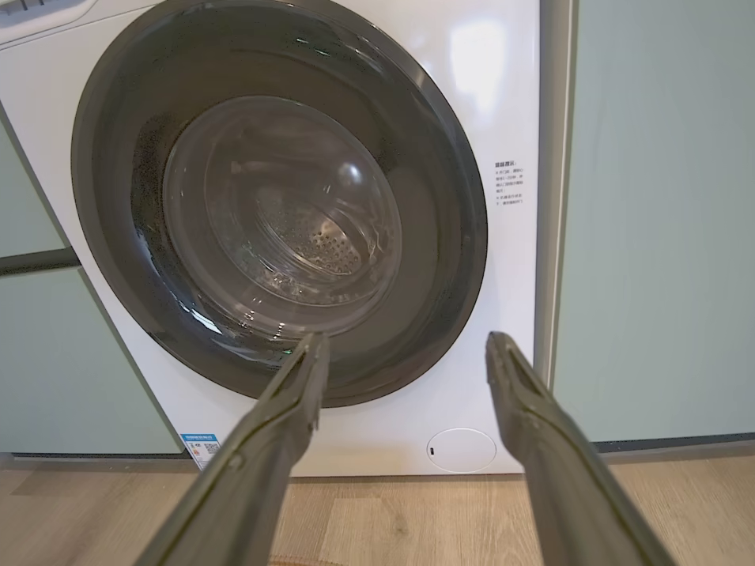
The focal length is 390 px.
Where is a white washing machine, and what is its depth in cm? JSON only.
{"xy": [281, 141], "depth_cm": 44.1}
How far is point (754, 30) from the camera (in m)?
0.368
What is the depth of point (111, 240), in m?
0.471
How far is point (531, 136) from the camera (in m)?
0.415
